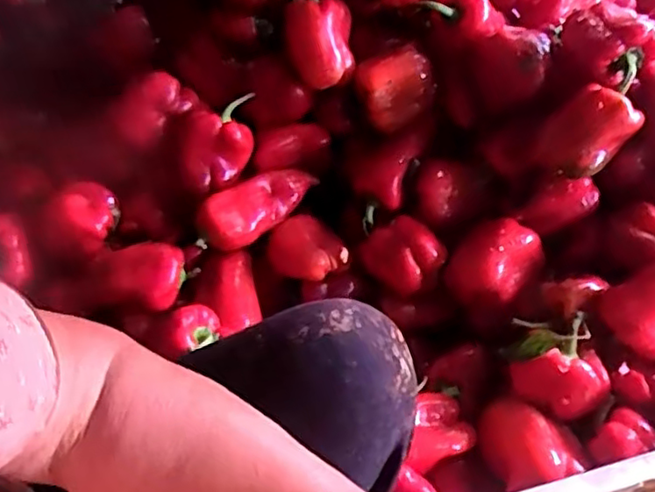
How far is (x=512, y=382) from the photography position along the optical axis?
638 mm

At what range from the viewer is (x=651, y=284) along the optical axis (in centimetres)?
62.4

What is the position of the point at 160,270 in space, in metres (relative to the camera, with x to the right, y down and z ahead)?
(-0.204, 0.030, 0.781)

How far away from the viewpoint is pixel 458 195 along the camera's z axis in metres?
0.761

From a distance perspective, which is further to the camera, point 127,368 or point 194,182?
point 194,182

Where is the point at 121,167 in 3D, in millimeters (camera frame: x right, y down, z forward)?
(-266, -103, 819)

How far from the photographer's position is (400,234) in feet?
2.427

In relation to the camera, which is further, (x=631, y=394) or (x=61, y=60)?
(x=61, y=60)

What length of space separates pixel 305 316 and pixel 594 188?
48.7cm

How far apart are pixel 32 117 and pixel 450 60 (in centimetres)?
51.8

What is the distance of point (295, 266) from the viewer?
758mm

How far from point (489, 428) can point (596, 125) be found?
0.340 meters

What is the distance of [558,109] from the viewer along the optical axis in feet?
2.230

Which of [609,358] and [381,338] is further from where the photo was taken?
[609,358]

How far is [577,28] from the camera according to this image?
70.3 cm

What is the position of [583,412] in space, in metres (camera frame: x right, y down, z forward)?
(0.264, 0.172, 0.630)

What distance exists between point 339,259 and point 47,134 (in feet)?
1.331

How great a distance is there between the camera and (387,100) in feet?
2.491

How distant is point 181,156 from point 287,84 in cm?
16.1

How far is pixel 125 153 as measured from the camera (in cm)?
80.9

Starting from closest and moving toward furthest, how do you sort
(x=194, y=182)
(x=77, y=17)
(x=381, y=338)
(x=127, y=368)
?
1. (x=127, y=368)
2. (x=381, y=338)
3. (x=194, y=182)
4. (x=77, y=17)

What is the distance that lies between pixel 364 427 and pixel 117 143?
0.581 meters

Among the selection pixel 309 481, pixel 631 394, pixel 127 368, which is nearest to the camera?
pixel 309 481
